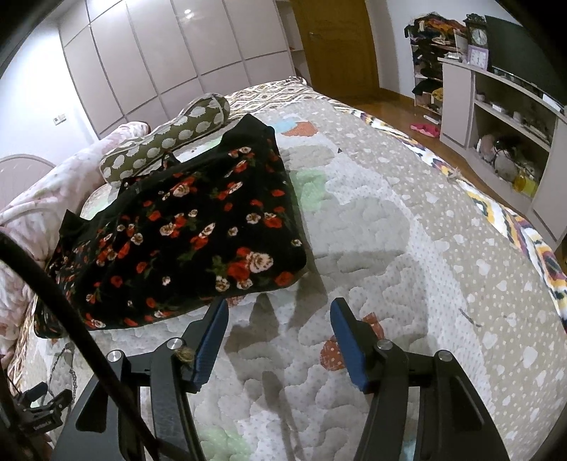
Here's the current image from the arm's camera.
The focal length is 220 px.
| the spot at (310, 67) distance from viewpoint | 189.8 cm |
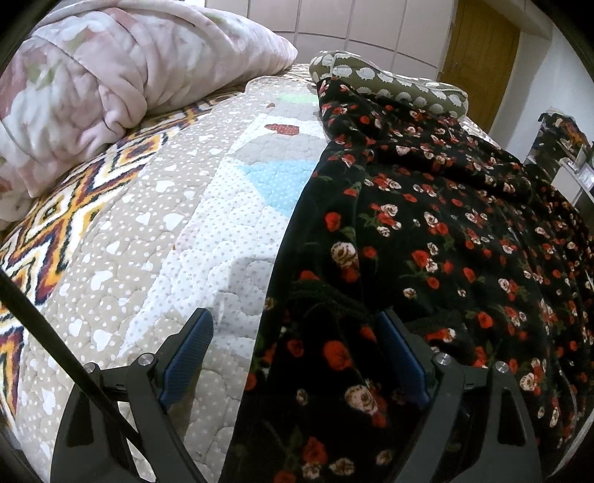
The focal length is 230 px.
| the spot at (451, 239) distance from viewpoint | 15.1 cm |
